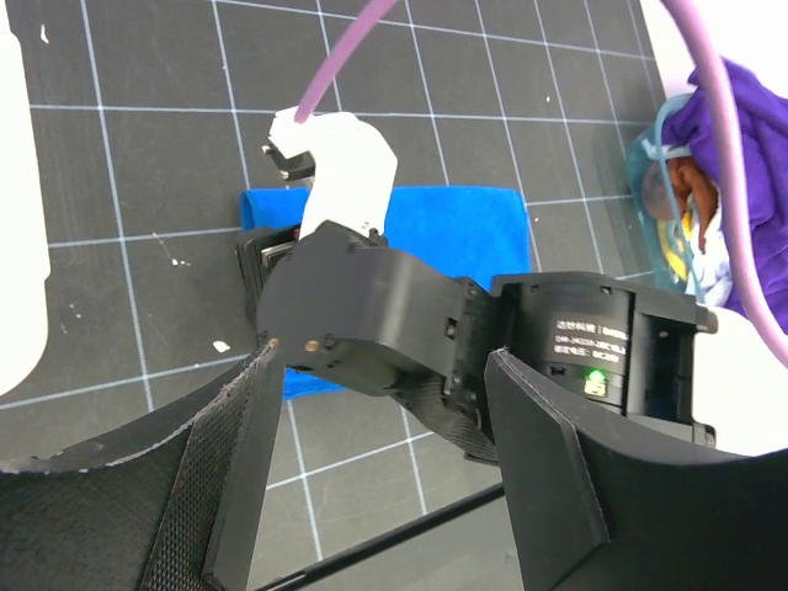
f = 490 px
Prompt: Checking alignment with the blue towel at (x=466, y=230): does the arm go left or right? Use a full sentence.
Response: The lateral correction needed for the blue towel at (x=466, y=230) is to the right.

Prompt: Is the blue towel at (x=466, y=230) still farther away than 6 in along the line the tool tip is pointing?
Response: yes

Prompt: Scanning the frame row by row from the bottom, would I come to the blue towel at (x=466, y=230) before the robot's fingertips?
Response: No.

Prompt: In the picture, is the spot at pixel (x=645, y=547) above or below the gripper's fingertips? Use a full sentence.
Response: In the picture, the spot at pixel (x=645, y=547) is below the gripper's fingertips.

